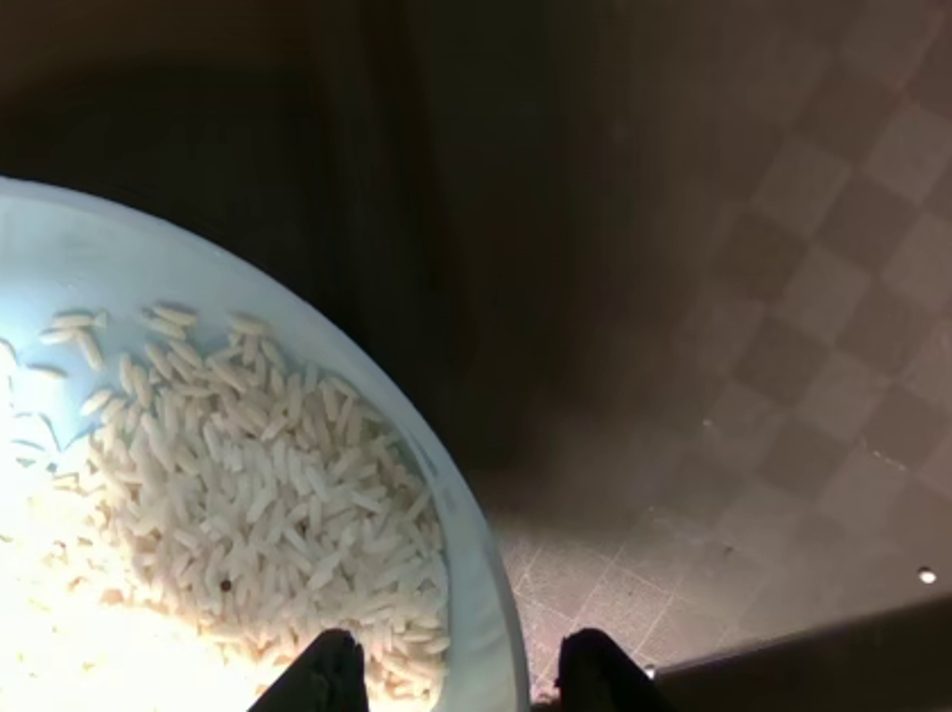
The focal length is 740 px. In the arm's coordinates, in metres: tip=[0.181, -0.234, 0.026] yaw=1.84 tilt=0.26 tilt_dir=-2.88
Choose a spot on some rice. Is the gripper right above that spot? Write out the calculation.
Rice: pixel (220, 530)
Where the gripper would land: (449, 605)
Error right in the image: about -0.037 m
Error up in the image: about 0.010 m
Image right, in the arm's axes = (cos(yaw), sin(yaw)) = (cos(1.84), sin(1.84)) = (-0.266, 0.964)
Image up, in the arm's axes = (-sin(yaw), cos(yaw)) = (-0.964, -0.266)
Move = error right * image right + error up * image up = -0.037 * (-0.266, 0.964) + 0.010 * (-0.964, -0.266) = (0.000, -0.038) m
New position = tip + move = (0.181, -0.234) + (0.000, -0.038) = (0.181, -0.272) m
Length of the move = sqrt(0.000^2 + (-0.038)^2) = 0.038 m
Lined up (within 0.02 m)? 0.038 >= 0.02, so no
